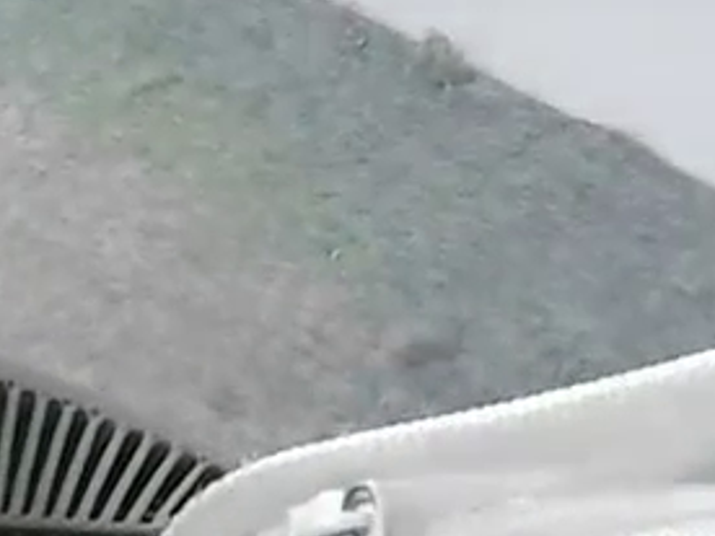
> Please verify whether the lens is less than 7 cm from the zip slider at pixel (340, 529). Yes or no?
No.
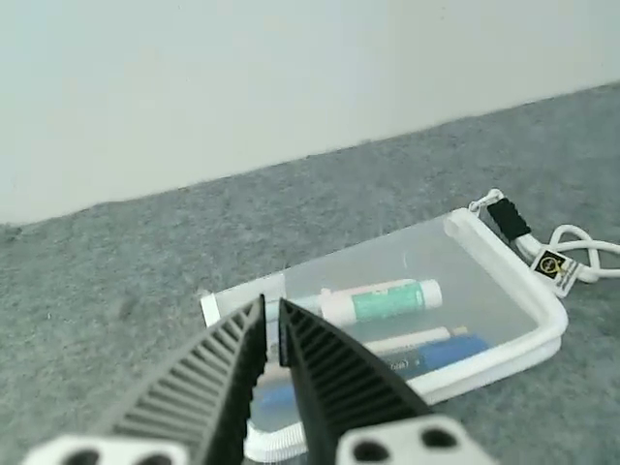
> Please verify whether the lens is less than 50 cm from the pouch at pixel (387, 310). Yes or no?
Yes.
